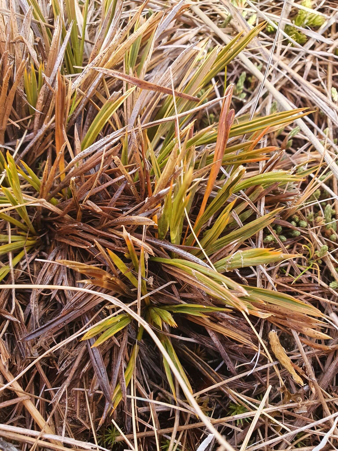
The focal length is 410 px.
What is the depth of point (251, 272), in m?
0.216
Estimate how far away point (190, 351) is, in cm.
19.9
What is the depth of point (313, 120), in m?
0.256
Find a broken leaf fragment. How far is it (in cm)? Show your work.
Position in the image: (283, 356)
Opposite edges: (269, 332), (302, 386)
Apparent size = sqrt((302 - 269)**2 + (386 - 332)**2) = 63 px
Physical size ~ 3.0 cm
Depth = focal length * physical size / apparent size = 410 * 3.0 / 63 = 19.5 cm
